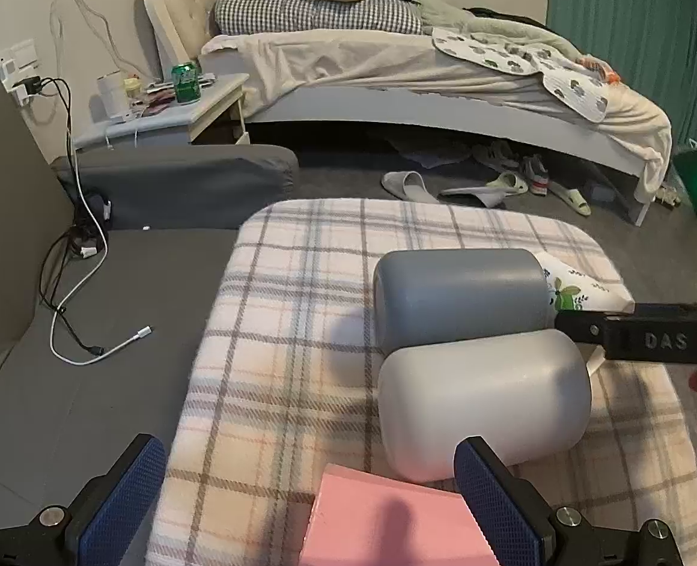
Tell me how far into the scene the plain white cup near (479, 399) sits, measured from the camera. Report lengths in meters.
0.149 m
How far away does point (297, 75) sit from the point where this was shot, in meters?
1.184 m
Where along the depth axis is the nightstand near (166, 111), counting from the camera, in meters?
0.806 m
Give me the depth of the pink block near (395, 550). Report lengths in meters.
0.110 m
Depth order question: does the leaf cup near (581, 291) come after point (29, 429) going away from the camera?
no
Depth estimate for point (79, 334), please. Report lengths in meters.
0.484 m
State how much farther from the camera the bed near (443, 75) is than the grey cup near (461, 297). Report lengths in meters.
0.950 m
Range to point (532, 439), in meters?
0.147 m
